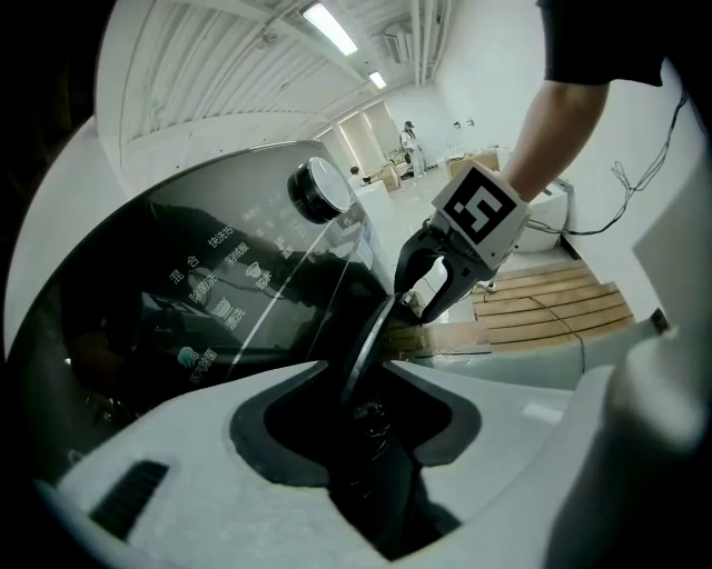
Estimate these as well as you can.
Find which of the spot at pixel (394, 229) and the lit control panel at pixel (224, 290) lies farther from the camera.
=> The spot at pixel (394, 229).
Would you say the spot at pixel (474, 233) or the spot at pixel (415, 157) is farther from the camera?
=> The spot at pixel (415, 157).
